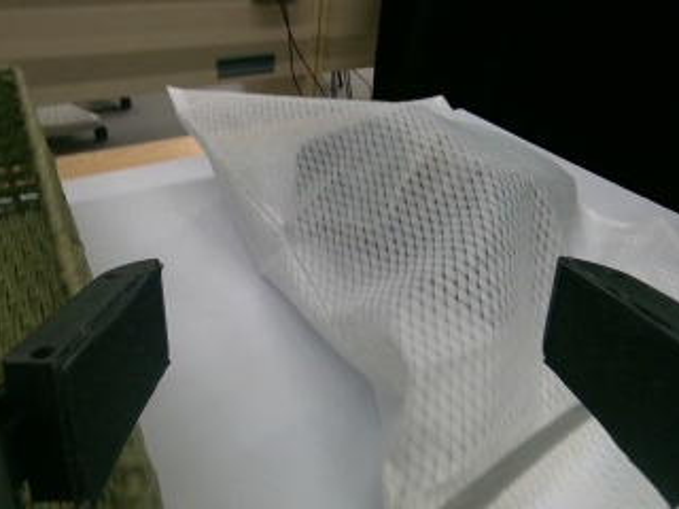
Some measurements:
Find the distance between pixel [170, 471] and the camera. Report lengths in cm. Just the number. 22.1
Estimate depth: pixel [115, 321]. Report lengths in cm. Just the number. 7.4
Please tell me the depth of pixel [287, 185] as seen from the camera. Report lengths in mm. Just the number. 301
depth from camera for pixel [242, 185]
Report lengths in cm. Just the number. 31.4
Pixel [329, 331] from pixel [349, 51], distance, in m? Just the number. 1.542
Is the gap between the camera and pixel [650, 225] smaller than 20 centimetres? No.
